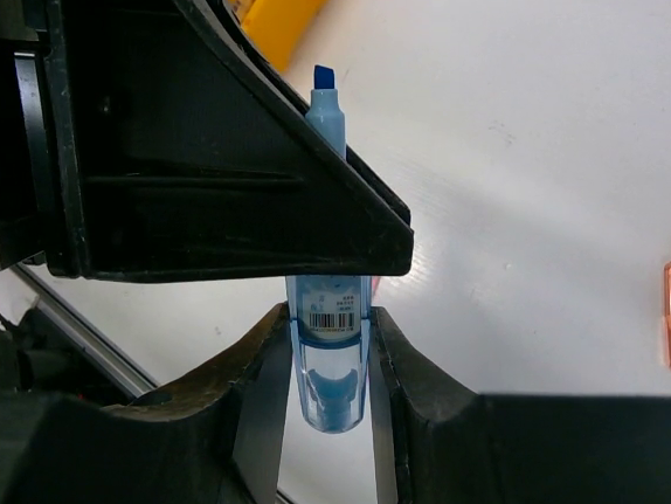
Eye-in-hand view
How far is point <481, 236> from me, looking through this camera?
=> The distance between the lens and point <481, 236> is 398 millimeters.
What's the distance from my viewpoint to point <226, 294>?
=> Point <226, 294> has a depth from the camera of 479 millimeters.
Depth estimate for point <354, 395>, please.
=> From the look of it, point <354, 395> is 148 millimeters from the camera.
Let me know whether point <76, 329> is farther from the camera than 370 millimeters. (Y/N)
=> Y
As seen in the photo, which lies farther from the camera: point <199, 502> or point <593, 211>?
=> Between point <199, 502> and point <593, 211>, the one lying at greater depth is point <593, 211>.
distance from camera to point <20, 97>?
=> The photo places point <20, 97> at a depth of 95 millimeters.
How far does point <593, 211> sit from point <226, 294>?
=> Point <226, 294> and point <593, 211> sit about 352 millimeters from each other.
